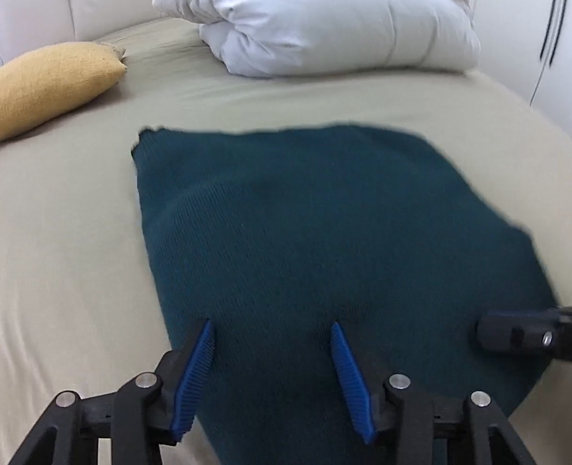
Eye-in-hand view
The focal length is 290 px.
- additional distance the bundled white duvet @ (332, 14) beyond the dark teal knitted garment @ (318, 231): 13 cm.
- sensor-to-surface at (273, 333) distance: 13 cm.
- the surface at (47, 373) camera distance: 11 cm.
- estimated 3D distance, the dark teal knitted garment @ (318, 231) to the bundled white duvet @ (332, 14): 32 cm.
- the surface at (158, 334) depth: 14 cm.
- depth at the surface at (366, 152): 21 cm.
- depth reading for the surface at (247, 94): 33 cm.
